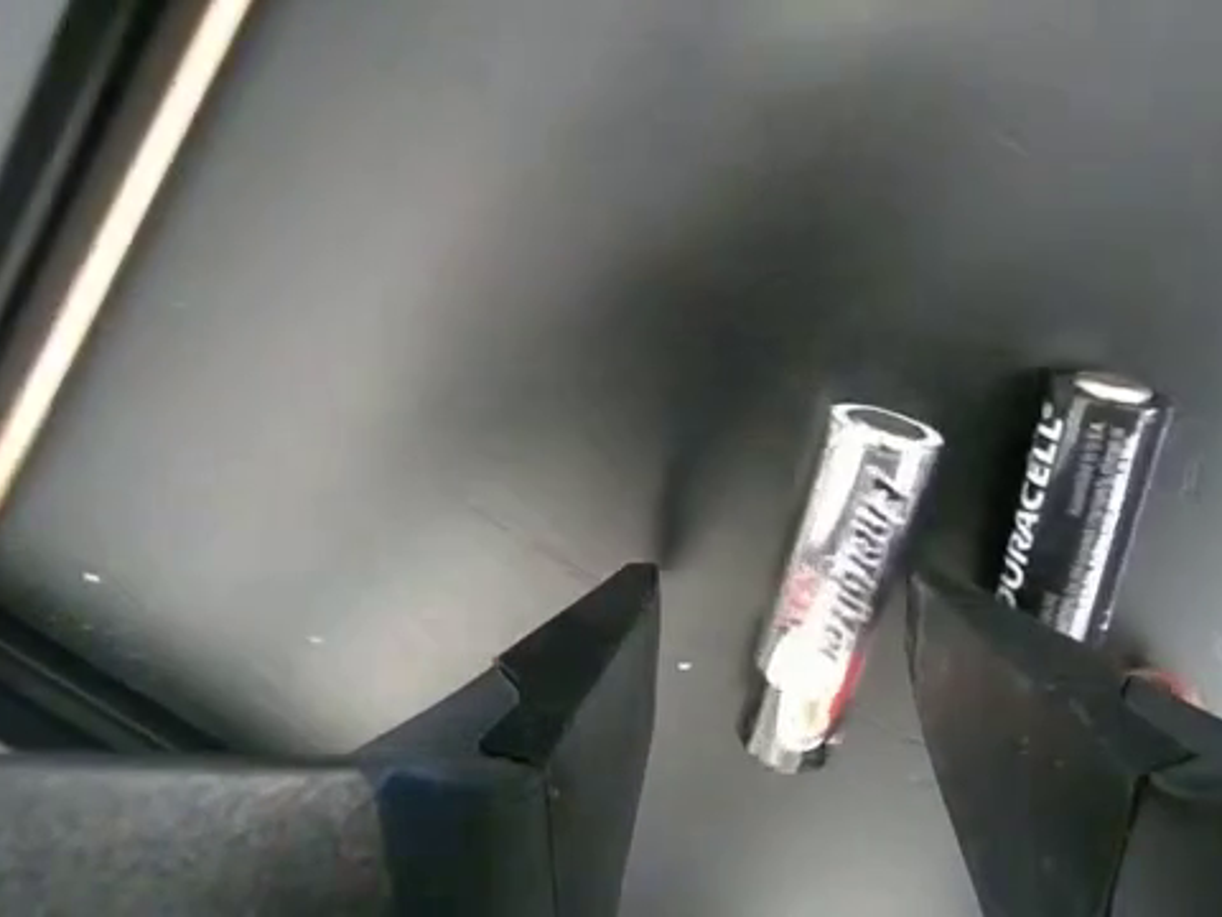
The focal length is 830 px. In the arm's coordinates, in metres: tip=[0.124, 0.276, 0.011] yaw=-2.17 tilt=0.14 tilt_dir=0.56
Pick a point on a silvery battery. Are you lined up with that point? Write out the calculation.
Silvery battery: pixel (838, 584)
Spot straight below the gripper: (786, 608)
Offset right in the image ≈ 0.007 m
Offset up in the image ≈ 0.005 m
Image right, in the arm's axes = (cos(yaw), sin(yaw)) = (cos(-2.17), sin(-2.17)) = (-0.564, -0.826)
Image up, in the arm's axes = (-sin(yaw), cos(yaw)) = (0.826, -0.564)
Move = offset right × image right + offset up × image up = 0.007 × (-0.564, -0.826) + 0.005 × (0.826, -0.564) = (0.000, -0.009) m
New position = tip + move = (0.124, 0.276) + (0.000, -0.009) = (0.124, 0.267) m
Distance to move = √(0.000² + (-0.009)²) = 0.009 m
Lined up (within 0.02 m)? 0.009 < 0.02, so yes
